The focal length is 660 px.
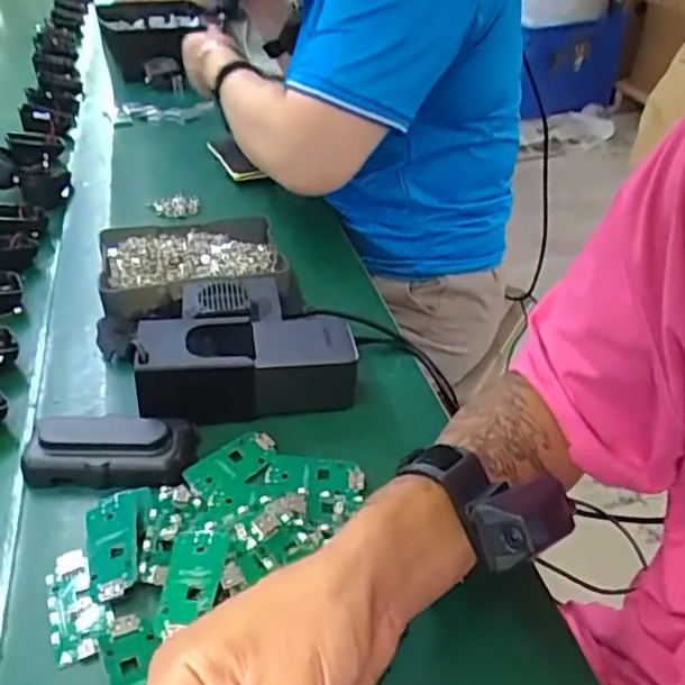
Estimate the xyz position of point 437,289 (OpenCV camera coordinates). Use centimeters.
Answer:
(11.4, -6.4, 79.8)

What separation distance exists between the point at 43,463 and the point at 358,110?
1.413 feet

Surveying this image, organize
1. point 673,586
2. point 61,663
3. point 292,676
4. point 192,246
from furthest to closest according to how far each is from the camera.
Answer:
1. point 192,246
2. point 673,586
3. point 61,663
4. point 292,676

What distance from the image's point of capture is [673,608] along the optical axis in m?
0.44

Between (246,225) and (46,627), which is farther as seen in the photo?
(246,225)

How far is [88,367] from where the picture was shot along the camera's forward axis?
0.53m

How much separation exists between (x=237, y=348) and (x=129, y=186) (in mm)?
576

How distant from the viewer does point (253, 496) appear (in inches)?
16.58

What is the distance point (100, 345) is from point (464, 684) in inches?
14.74

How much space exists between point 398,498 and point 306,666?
101 millimetres

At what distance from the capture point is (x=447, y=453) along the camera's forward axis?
1.169ft

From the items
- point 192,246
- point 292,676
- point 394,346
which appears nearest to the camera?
point 292,676

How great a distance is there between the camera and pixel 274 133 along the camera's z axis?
0.63 metres

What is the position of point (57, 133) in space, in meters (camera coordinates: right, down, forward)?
(-0.404, -0.297, 0.938)

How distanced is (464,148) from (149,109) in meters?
0.53

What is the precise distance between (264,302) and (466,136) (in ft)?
1.16

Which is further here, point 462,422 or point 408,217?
point 408,217

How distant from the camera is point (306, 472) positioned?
1.450 ft

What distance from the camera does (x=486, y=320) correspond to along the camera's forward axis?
852 mm

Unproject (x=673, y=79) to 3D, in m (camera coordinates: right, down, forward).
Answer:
(1.185, -0.944, 2.372)

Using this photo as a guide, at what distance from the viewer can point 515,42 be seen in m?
0.70

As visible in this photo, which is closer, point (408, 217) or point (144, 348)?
point (144, 348)

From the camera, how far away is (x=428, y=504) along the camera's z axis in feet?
1.07
